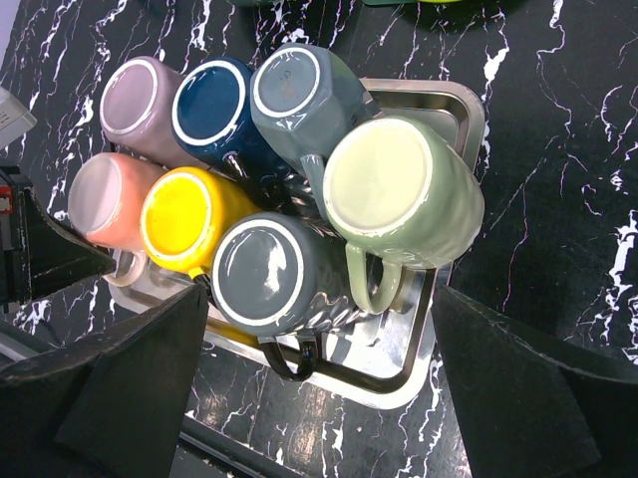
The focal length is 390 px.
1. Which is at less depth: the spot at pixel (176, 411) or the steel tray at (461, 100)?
The spot at pixel (176, 411)
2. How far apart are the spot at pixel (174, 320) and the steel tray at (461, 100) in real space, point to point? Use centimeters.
Approximately 27.2 centimeters
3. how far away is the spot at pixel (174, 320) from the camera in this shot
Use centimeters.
Approximately 11.6 centimeters
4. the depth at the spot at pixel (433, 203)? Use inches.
Approximately 8.3 inches
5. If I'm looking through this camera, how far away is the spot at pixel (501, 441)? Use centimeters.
Approximately 9.0 centimeters
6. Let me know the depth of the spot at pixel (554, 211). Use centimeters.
Approximately 27.2 centimeters
